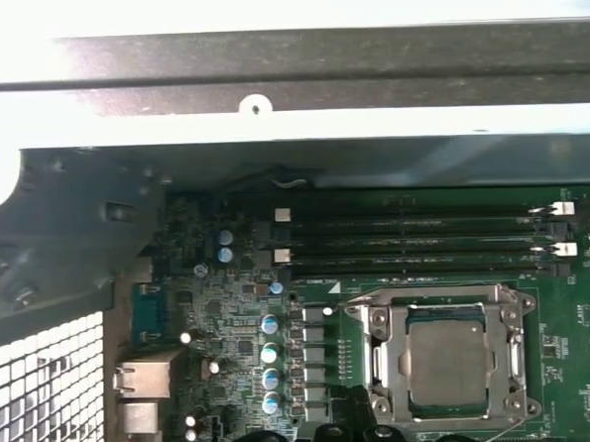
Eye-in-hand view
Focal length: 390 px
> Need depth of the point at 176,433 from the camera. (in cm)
~21 centimetres.
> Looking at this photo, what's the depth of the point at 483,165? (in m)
~0.16 metres.
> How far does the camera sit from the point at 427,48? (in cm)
~6 centimetres.
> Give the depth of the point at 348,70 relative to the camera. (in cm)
~6 centimetres.
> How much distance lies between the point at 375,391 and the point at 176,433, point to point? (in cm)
~11 centimetres.
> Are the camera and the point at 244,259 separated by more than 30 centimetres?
No.
